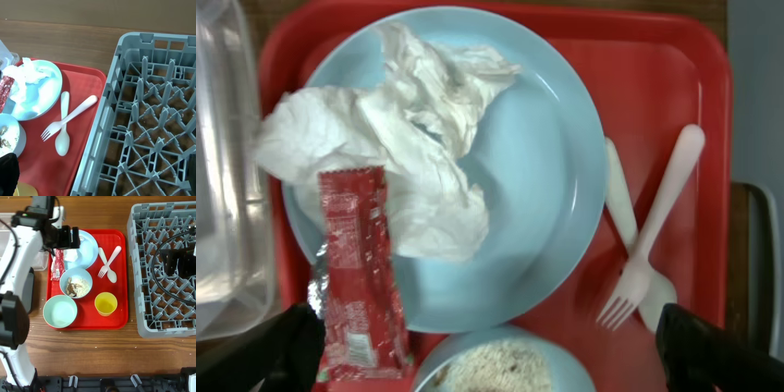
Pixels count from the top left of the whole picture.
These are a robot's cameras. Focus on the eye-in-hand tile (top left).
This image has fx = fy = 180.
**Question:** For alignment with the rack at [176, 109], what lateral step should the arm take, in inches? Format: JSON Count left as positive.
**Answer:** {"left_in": -6}

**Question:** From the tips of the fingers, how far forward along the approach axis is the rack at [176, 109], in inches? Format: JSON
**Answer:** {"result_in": 10}

